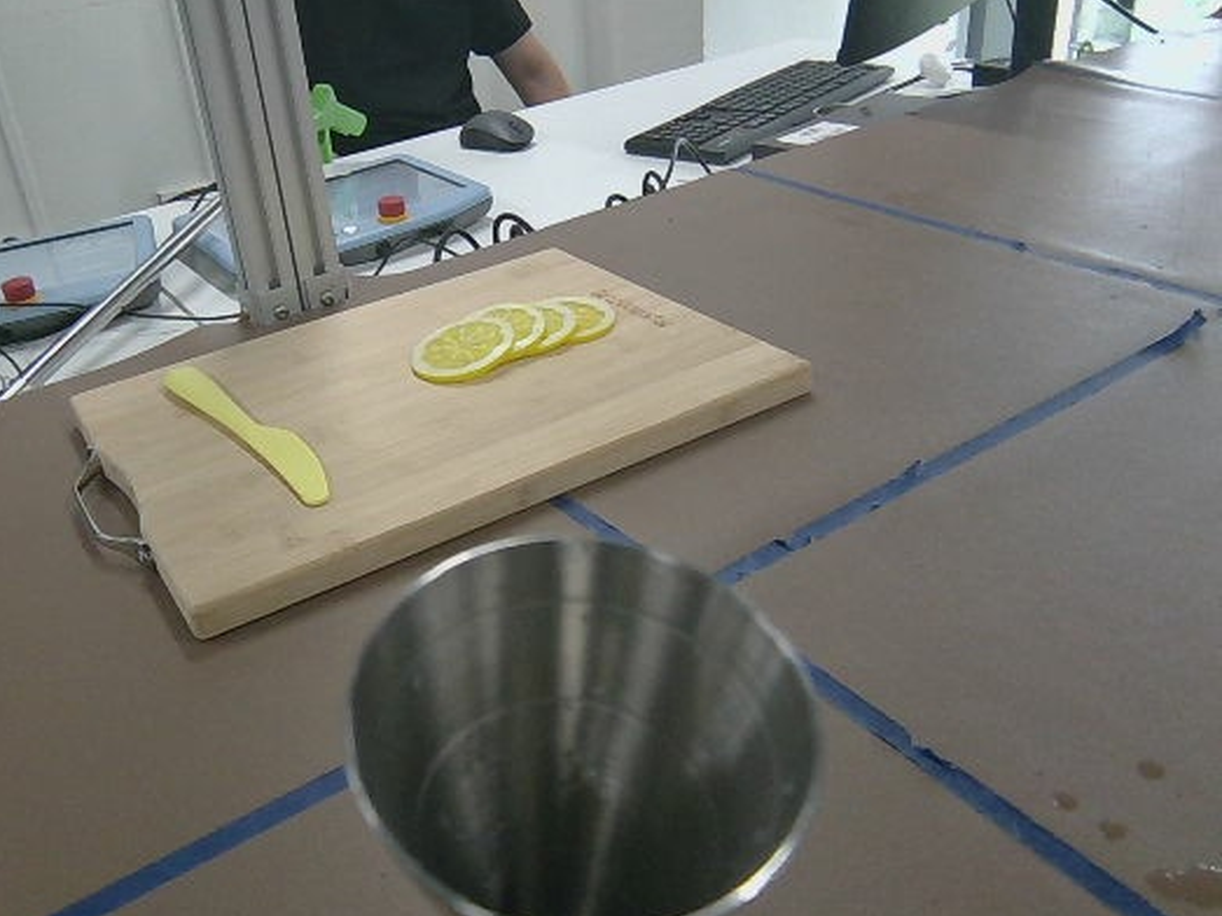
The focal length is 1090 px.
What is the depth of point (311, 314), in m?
0.694
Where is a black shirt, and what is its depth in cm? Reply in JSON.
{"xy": [393, 12], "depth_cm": 179.4}
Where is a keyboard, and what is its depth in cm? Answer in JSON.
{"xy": [767, 106], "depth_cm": 136.7}
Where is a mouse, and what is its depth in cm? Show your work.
Location: (491, 129)
Edges: (461, 130), (533, 130)
Size in pixels = 533 - 461 = 72 px
Physical size ≈ 9.4 cm
Depth = focal length × physical size / size in pixels = 1090 × 9.4 / 72 = 142.3 cm
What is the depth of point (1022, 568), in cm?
42.2
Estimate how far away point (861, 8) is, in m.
0.994
